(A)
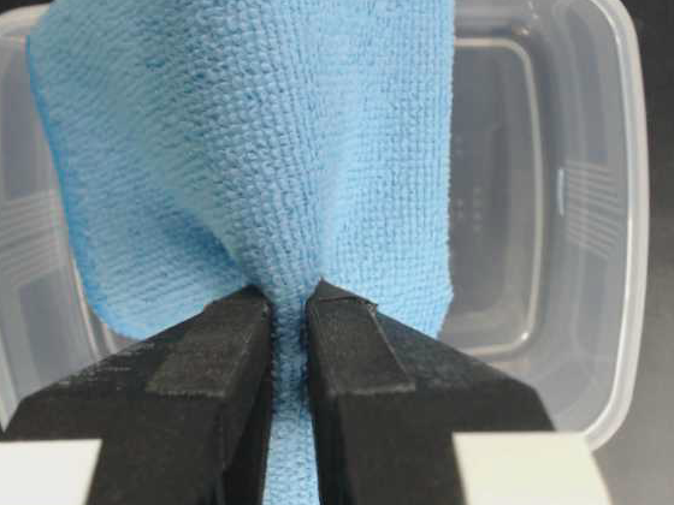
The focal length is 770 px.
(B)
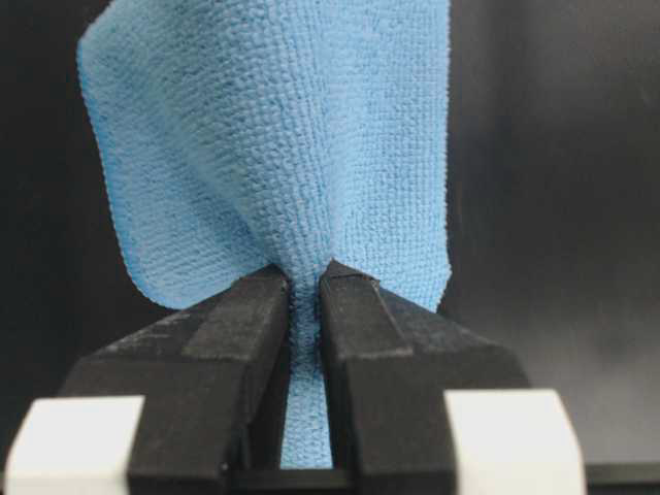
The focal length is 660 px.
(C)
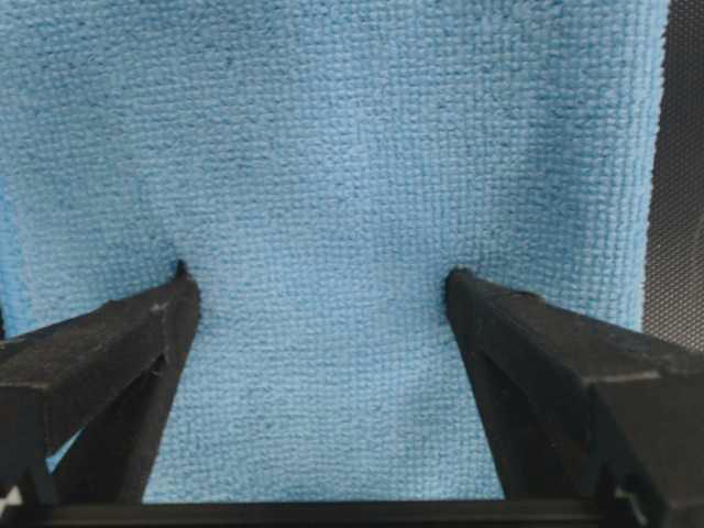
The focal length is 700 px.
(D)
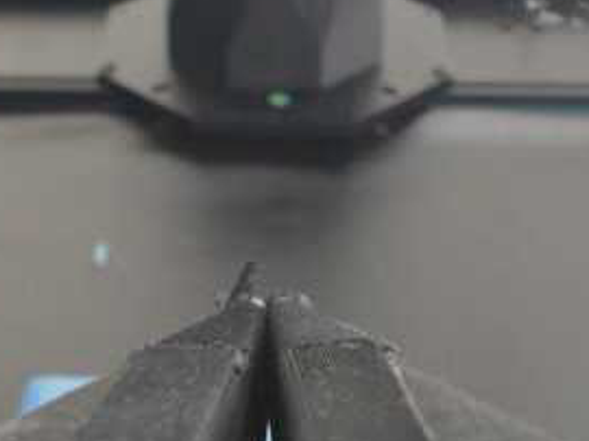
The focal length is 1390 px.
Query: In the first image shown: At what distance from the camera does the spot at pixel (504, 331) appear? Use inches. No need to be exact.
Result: 12 inches.
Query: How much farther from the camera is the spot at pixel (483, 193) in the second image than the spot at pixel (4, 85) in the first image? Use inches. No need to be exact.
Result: 2 inches.
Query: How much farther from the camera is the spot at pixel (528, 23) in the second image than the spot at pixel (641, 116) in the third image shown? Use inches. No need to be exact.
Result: 7 inches.
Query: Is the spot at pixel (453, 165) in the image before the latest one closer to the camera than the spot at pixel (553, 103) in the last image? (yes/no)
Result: Yes.
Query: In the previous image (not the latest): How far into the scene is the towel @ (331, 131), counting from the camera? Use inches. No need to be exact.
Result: 6 inches.
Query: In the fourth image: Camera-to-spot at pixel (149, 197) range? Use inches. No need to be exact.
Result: 28 inches.
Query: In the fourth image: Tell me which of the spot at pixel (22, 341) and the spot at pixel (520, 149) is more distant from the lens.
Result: The spot at pixel (520, 149).
